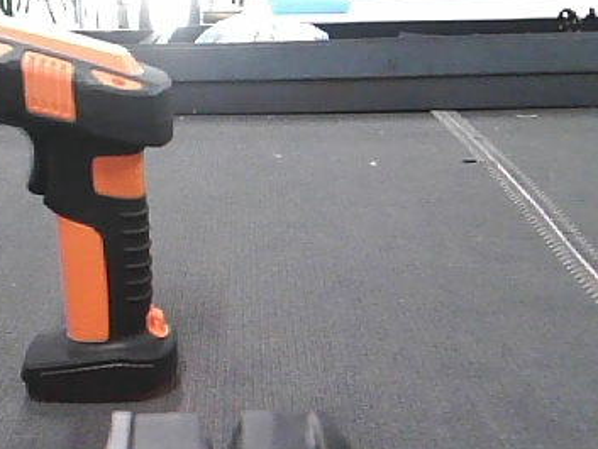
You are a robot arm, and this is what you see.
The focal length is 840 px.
**Tell me how far into the scene the scanner gun @ <82, 200> sits, measured from the camera. Give it in centimetres. Leave out the unit.**
36.6

**For the spot at <302, 402> and the spot at <424, 336>, whose distance to the camera is larger?**
spot at <424, 336>

**Of the spot at <215, 371> and the spot at <502, 129>, which one is farther from the camera?**
spot at <502, 129>

**In this picture, how far from the camera is the spot at <571, 175>, in centimetres? Leave out the unit.**
75.7

**Please verify whether the lens is less than 29cm from the spot at <449, 302>.**
no

